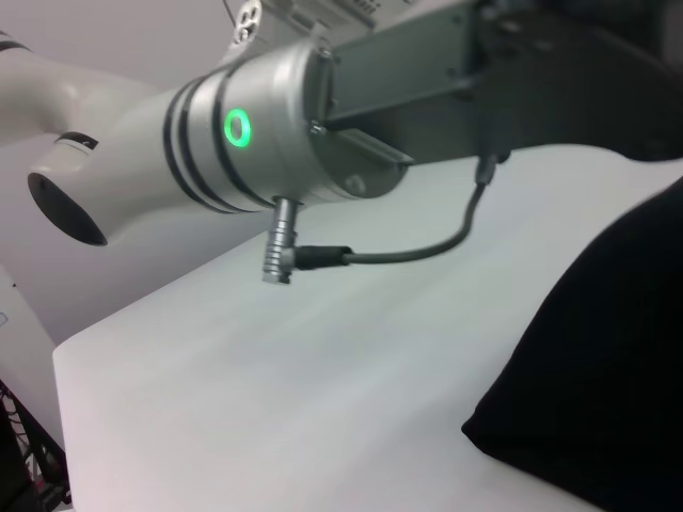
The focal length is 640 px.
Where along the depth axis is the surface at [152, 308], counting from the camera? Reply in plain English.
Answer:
I'd say 0.757 m.
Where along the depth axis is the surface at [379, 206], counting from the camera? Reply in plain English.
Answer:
I'd say 0.762 m.
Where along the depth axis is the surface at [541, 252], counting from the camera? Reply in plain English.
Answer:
I'd say 0.478 m.
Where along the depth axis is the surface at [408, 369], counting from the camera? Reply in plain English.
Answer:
I'd say 0.403 m.
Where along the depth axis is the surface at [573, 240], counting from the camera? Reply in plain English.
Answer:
I'd say 0.475 m.
